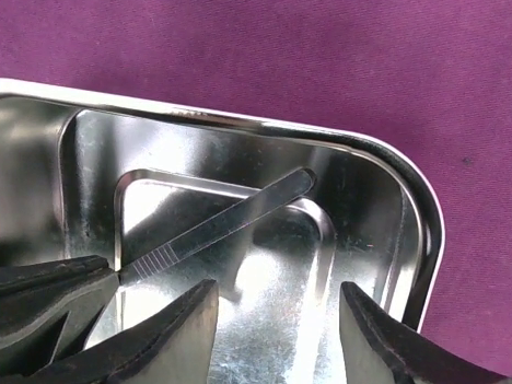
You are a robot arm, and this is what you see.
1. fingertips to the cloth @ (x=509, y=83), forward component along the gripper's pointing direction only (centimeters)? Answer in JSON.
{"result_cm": 4.3}
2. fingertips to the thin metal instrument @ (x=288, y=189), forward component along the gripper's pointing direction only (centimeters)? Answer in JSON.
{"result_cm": 3.6}
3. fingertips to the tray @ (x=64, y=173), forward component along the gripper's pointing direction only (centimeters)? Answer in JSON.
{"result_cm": 5.3}
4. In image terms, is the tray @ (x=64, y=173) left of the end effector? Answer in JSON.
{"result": true}
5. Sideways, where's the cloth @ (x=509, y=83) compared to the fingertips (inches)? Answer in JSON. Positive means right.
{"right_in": 2.9}
